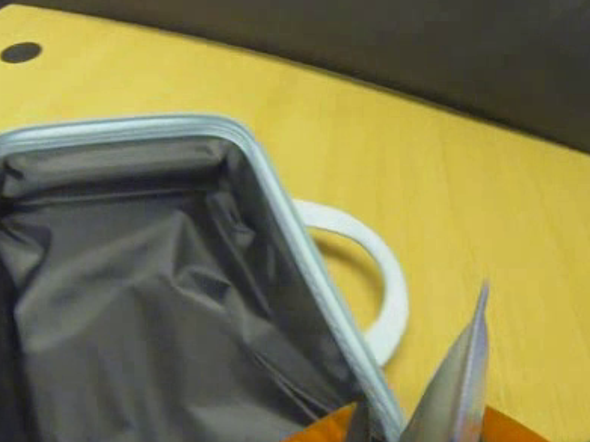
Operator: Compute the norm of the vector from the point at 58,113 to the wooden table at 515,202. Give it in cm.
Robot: 51.3 centimetres
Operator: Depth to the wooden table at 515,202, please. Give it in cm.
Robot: 50.6 centimetres
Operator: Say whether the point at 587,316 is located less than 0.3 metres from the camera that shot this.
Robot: No
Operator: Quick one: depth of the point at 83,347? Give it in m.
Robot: 0.273 metres
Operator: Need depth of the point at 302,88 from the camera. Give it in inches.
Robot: 23.2 inches
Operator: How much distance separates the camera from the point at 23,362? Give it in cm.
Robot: 25.3 centimetres
